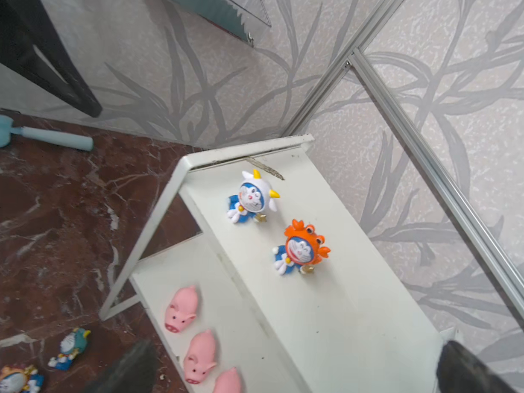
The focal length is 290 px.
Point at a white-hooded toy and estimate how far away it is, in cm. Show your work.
Pixel: (256, 195)
Edge pixels: (228, 218), (269, 183)
Apparent span = √((269 − 228)² + (218 − 183)²) = 54 px
Actual span ≈ 4.8 cm
Distance = focal length × actual span / apparent span = 290 × 4.8 / 54 = 25.8 cm
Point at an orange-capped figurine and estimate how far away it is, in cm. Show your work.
Pixel: (304, 250)
Edge pixels: (277, 270), (316, 233)
Apparent span = √((316 − 277)² + (270 − 233)²) = 54 px
Actual span ≈ 4.8 cm
Distance = focal length × actual span / apparent span = 290 × 4.8 / 54 = 25.8 cm
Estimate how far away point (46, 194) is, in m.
0.493
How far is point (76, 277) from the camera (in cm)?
45.2
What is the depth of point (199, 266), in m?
0.403
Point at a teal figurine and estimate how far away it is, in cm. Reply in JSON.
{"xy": [74, 343], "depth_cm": 38.6}
